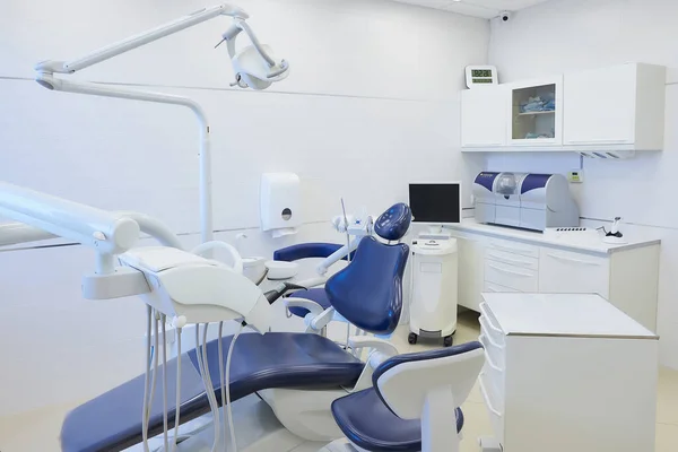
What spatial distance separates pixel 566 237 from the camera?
157 inches

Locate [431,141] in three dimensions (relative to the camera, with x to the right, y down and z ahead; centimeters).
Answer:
(83, -76, 487)

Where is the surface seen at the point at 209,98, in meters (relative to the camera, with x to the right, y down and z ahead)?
(-0.89, -0.88, 3.71)

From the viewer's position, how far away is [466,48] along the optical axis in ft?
16.4

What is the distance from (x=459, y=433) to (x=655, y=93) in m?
3.04

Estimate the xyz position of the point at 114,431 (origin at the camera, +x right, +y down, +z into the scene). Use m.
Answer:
(-0.78, 0.71, 1.86)

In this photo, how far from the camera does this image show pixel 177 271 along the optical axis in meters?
1.13

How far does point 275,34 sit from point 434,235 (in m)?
2.03

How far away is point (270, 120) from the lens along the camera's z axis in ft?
13.1

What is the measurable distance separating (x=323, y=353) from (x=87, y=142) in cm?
205

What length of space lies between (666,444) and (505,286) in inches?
66.6

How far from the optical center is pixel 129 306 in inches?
141

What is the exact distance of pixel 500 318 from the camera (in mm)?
2492

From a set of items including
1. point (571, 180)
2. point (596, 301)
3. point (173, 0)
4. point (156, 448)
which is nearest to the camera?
point (156, 448)

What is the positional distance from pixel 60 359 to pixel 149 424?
185 cm

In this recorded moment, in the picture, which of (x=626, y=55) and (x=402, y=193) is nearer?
(x=626, y=55)

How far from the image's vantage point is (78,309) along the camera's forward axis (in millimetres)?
3398

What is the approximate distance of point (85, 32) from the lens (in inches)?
129

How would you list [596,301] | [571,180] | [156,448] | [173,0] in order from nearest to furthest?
1. [156,448]
2. [596,301]
3. [173,0]
4. [571,180]

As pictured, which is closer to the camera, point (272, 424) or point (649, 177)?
point (272, 424)

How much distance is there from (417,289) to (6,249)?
9.35 feet

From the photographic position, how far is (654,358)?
2.24 m

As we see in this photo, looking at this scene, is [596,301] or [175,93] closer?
[596,301]
